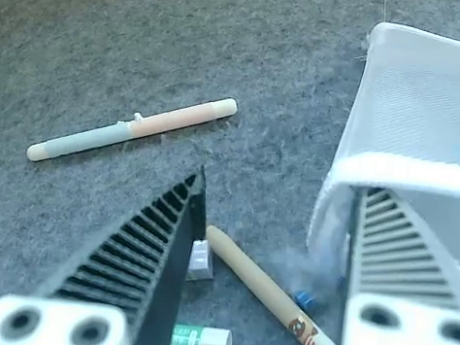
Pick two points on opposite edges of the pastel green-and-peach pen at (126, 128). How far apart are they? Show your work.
True size ≈ 14.2 cm
Edge pixels: (28, 151), (236, 103)
Size in pixels = sqrt((236 - 28)^2 + (151 - 103)^2) = 213 px
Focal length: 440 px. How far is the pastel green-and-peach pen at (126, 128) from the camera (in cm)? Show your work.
Depth = focal length * true size / size in pixels = 440 * 14.2 / 213 = 29.3 cm
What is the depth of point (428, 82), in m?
0.26
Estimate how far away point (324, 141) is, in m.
0.27
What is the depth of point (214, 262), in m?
0.24
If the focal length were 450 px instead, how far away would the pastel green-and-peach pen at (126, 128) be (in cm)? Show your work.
Depth = focal length * true size / size in pixels = 450 * 14.2 / 213 = 30.0 cm
